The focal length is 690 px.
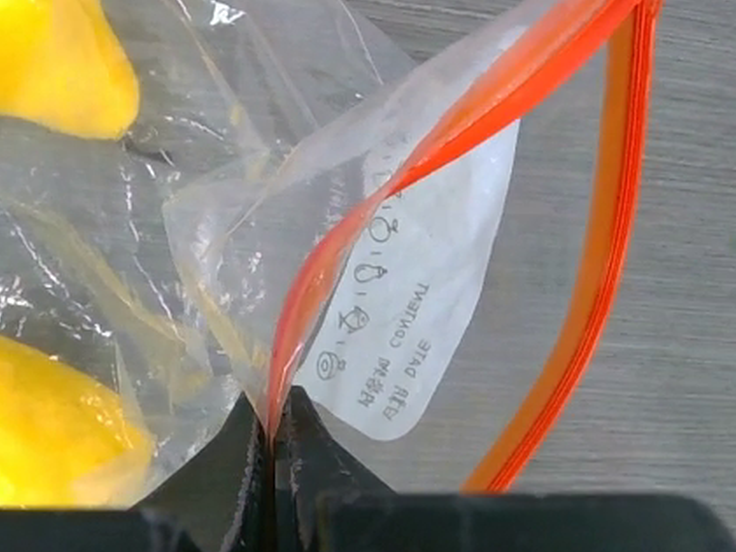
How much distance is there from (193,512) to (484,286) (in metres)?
0.23

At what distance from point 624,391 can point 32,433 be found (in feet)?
0.80

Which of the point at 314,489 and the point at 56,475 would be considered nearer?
the point at 314,489

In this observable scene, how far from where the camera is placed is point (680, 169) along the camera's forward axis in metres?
0.32

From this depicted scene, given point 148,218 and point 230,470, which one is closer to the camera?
point 230,470

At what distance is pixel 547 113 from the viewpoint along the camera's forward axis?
0.31 metres

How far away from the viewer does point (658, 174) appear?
12.61 inches

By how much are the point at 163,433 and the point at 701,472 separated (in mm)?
237

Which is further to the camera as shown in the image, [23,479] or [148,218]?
[148,218]

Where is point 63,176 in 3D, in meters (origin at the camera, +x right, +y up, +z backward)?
(-0.115, 0.038, -0.252)

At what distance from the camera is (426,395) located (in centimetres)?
28.6

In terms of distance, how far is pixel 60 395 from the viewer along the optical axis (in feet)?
0.77

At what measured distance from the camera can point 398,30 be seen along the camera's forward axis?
291 millimetres

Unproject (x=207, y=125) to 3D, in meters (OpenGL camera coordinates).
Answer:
(-0.064, 0.059, -0.270)

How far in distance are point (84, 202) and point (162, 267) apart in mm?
38

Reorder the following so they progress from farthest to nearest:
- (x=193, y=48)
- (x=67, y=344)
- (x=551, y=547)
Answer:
(x=193, y=48), (x=67, y=344), (x=551, y=547)

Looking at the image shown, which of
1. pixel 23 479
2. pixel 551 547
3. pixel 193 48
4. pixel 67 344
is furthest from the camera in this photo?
pixel 193 48

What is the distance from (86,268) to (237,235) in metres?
0.06

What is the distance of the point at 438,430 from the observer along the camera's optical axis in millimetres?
285

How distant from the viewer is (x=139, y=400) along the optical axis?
25.4cm

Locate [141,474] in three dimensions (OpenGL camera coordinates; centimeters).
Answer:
(-8.4, -7.3, -24.4)

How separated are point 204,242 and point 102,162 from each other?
4.9cm

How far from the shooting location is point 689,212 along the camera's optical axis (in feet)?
1.06
